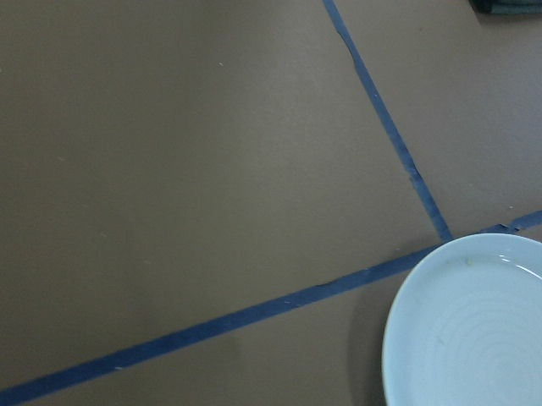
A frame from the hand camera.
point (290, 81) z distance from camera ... 30.4 cm.
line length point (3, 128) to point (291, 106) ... 19.7 cm.
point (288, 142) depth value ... 28.6 cm.
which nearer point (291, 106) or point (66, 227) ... Point (66, 227).
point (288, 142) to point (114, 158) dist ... 12.0 cm.
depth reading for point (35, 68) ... 27.6 cm.
